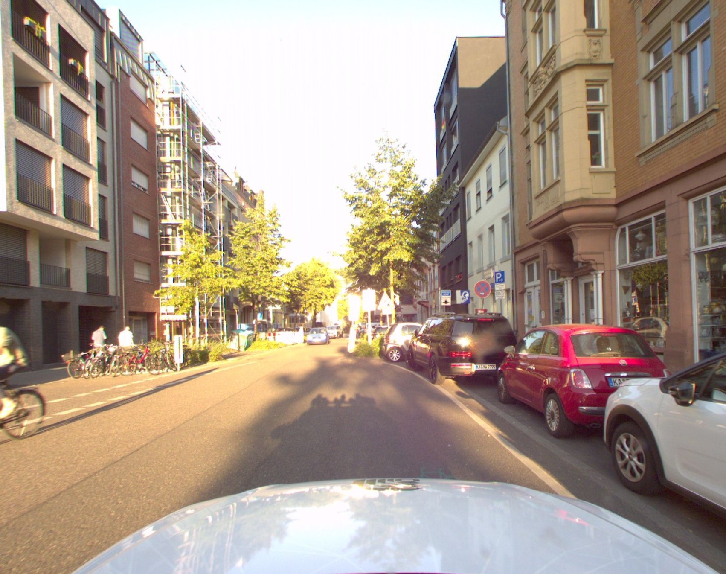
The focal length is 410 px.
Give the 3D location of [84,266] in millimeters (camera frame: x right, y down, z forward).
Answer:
(-13338, -875, 20654)

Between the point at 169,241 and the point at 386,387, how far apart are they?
2948 cm

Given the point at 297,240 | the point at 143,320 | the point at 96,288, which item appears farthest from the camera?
the point at 297,240

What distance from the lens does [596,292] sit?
11.2 meters

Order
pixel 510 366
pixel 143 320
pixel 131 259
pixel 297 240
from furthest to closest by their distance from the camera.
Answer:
1. pixel 297 240
2. pixel 143 320
3. pixel 131 259
4. pixel 510 366

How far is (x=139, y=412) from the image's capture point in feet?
25.4

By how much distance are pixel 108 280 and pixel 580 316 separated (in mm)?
22379

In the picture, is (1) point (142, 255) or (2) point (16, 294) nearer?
(2) point (16, 294)

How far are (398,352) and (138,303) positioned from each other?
17.3 metres

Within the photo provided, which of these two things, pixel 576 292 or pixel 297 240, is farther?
pixel 297 240

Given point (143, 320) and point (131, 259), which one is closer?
point (131, 259)

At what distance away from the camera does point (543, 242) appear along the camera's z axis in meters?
12.9

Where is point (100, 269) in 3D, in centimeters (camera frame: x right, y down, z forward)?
(-1352, -80, 2216)

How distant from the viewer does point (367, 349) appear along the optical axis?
19.6 meters

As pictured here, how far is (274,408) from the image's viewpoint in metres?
7.42

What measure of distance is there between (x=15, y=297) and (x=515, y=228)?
797 inches

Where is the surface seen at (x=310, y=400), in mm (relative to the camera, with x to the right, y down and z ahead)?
(-1019, 2235, 8094)

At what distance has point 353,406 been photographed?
737cm

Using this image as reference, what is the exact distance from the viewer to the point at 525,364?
6.45m

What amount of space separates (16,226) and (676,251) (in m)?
21.7

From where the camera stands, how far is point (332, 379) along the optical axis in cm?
1102

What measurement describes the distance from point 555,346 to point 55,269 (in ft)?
71.5

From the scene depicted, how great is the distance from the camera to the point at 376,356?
18669 millimetres
